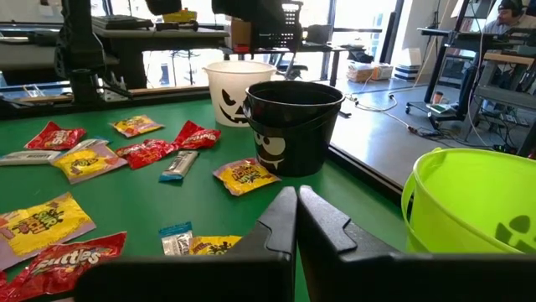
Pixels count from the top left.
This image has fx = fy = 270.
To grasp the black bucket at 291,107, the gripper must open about 12 cm.
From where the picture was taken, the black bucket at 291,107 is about 35 cm away.
